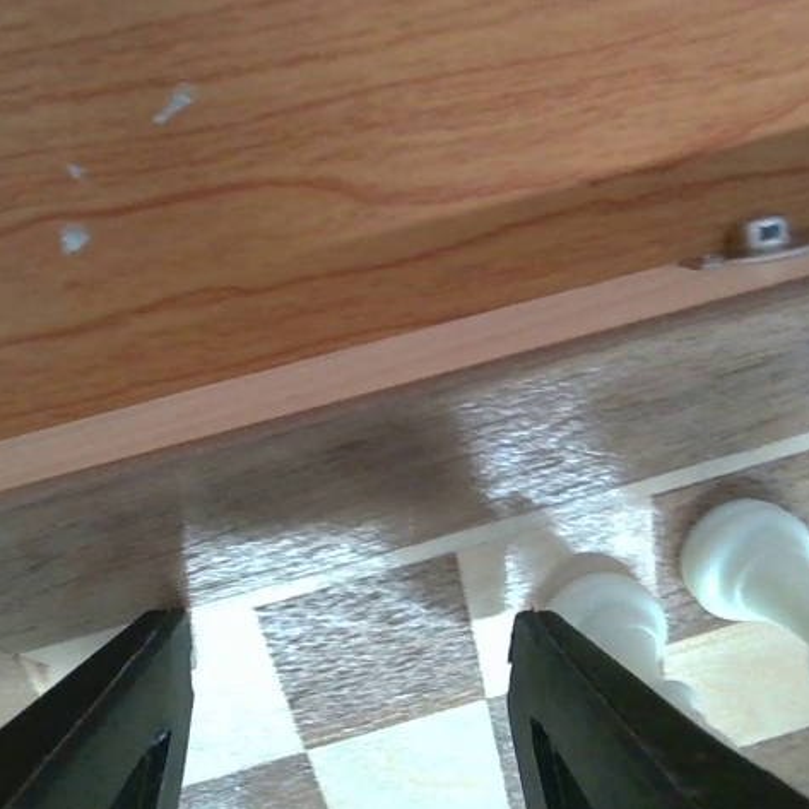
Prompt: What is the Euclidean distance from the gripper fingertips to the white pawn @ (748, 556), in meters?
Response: 0.058

